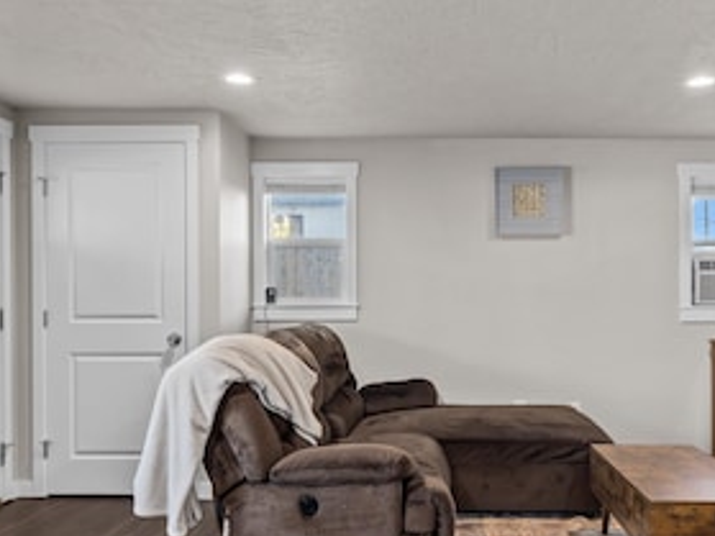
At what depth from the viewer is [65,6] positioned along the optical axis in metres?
2.95

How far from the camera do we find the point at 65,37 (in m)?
3.30

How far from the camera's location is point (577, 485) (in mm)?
3842

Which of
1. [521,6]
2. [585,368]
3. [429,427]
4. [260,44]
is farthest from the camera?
[585,368]

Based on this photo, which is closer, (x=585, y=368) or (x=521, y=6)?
(x=521, y=6)

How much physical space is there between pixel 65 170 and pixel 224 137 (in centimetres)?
95

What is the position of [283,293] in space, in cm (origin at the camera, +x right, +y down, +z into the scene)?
(-51, 19, 528)

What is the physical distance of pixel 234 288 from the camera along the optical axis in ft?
16.0

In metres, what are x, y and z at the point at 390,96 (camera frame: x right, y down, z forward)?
(0.20, -0.94, 4.12)

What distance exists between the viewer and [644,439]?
5.02 m

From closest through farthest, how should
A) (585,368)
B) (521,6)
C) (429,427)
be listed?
1. (521,6)
2. (429,427)
3. (585,368)

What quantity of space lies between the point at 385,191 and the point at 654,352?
2.19 m

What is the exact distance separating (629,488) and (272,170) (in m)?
3.30

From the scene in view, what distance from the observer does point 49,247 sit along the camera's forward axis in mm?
4563

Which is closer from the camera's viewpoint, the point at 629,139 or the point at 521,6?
the point at 521,6

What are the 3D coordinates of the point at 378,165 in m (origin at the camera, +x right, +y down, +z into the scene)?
(0.16, -0.71, 5.23)

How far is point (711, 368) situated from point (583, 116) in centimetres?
194

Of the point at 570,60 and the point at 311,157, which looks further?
the point at 311,157

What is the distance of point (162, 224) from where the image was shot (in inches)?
178

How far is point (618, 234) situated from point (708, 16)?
7.83 feet

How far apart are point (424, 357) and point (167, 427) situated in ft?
8.52

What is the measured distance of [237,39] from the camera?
10.8 feet

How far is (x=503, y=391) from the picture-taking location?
201 inches
